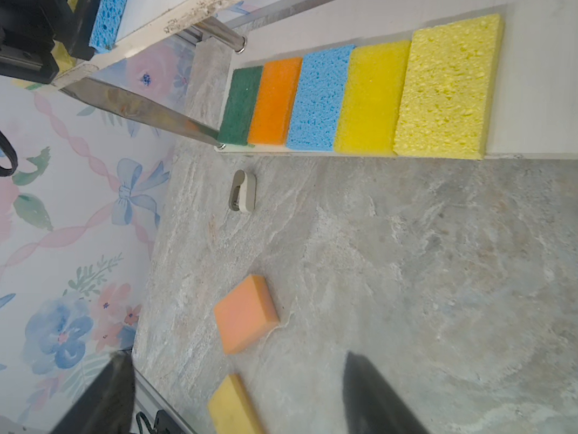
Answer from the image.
<question>Suppose I flip the picture like a mirror. Where does the pale yellow sponge at <454, 53> land relative to the blue sponge at <324, 67>: left or right?</question>
<answer>left</answer>
<question>Which way does the pale yellow sponge at <454, 53> travel if it's shoved inward, toward the photo's middle, right or left?</question>
<answer>left</answer>
<question>Nudging the blue sponge at <324, 67> sideways with fingers on its right side in the camera's view: away from the gripper or toward the gripper?</question>
<answer>toward the gripper</answer>
